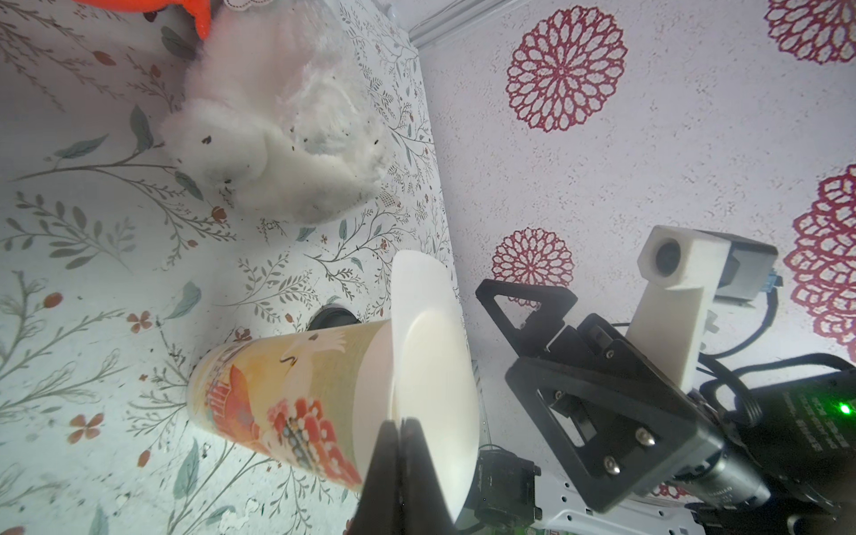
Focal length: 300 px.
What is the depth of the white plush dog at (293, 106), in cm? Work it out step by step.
Actual size: about 11.8 cm
Edge pixels: (173, 156), (364, 78)
Apparent size = sqrt((364 - 173)^2 + (156 - 78)^2) = 206 px
Depth = focal length * actual size / apparent size = 300 * 11.8 / 206 = 17.2 cm
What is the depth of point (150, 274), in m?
0.193
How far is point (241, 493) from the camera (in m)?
0.224
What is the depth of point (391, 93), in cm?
51.0
